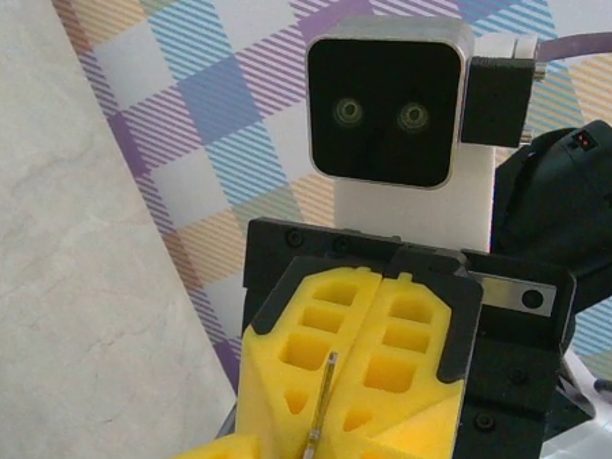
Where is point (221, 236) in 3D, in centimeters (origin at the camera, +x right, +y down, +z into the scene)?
(-11.9, 1.0, 74.5)

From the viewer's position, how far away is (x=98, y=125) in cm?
63.2

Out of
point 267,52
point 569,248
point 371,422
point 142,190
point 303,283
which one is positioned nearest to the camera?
point 371,422

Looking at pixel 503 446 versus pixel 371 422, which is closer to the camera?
pixel 371 422

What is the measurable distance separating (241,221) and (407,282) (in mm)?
607

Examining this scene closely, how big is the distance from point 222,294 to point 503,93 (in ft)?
2.16

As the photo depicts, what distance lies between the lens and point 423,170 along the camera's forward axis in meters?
0.15

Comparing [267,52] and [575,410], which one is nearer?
[575,410]

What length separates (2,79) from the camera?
504 mm

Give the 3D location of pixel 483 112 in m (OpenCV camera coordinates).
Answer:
(0.047, -0.031, 0.146)

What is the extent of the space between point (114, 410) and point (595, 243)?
1.401 ft

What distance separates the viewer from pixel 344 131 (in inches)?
6.00

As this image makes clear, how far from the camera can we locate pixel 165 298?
2.064 ft

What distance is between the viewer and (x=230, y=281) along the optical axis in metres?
0.76

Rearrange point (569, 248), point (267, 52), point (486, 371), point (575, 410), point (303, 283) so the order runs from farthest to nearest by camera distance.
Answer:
point (267, 52), point (575, 410), point (569, 248), point (486, 371), point (303, 283)

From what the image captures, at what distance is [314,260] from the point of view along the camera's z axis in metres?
0.15

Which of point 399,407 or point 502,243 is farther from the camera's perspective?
point 502,243

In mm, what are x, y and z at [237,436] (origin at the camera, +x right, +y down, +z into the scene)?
(-11, 34, 85)

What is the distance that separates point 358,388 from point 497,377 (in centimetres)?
7.1

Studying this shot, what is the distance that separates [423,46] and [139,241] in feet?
1.77

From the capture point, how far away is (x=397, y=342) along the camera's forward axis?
0.12 meters

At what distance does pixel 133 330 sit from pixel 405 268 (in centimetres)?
46.6

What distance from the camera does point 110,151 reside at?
2.091ft
